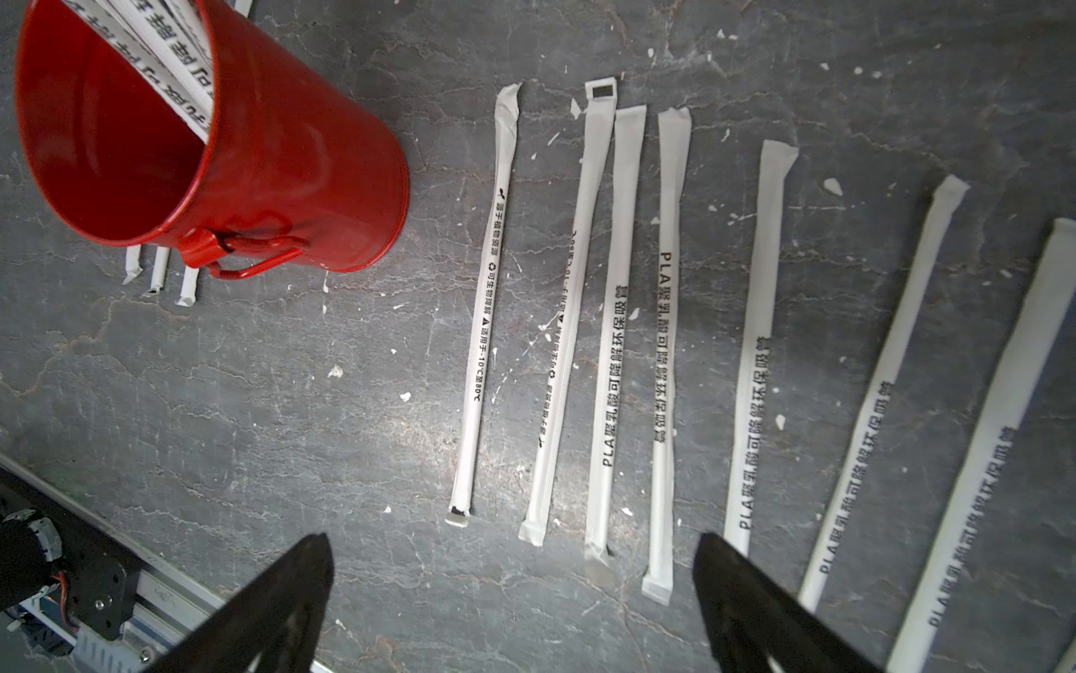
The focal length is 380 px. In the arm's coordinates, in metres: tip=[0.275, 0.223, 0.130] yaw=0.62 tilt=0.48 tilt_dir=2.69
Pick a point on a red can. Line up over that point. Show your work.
Red can: at (293, 188)
Going straight down, the gripper lands at: (571, 424)
Error right in the picture ≈ -0.102 m
Error up in the picture ≈ 0.103 m
Picture right, in the arm's axes = (cos(yaw), sin(yaw)) = (cos(0.62), sin(0.62)) = (0.814, 0.581)
Picture up, in the arm's axes = (-sin(yaw), cos(yaw)) = (-0.581, 0.814)
Move = error right × picture right + error up × picture up = -0.102 × (0.814, 0.581) + 0.103 × (-0.581, 0.814) = (-0.143, 0.025) m
New position = tip + move = (0.275, 0.223) + (-0.143, 0.025) = (0.132, 0.248) m
Length of the move = √((-0.143)² + 0.025²) = 0.145 m
Lined up before the move (within 0.02 m)? 0.145 ≥ 0.02, so no
